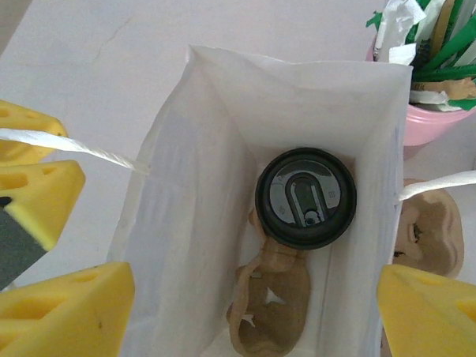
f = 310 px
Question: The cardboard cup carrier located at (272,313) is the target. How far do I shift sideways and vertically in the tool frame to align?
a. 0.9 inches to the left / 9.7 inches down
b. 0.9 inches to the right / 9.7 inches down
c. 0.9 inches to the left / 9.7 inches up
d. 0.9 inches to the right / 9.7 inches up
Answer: b. 0.9 inches to the right / 9.7 inches down

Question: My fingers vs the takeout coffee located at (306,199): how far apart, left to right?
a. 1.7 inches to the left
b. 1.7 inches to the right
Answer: b. 1.7 inches to the right

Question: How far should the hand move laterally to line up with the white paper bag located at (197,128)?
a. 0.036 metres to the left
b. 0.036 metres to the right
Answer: a. 0.036 metres to the left

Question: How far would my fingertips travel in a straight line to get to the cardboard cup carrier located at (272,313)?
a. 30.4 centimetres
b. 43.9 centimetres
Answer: a. 30.4 centimetres

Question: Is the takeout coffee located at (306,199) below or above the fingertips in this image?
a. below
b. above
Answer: b. above

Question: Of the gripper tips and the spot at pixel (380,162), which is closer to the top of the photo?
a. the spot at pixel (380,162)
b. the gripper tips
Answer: a. the spot at pixel (380,162)

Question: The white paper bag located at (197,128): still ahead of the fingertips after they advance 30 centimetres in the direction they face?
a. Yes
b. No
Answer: b. No

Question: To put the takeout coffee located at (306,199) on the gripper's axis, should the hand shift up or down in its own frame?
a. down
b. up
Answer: a. down

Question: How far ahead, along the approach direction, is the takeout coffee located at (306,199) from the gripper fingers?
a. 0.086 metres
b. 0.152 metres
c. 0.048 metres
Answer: b. 0.152 metres

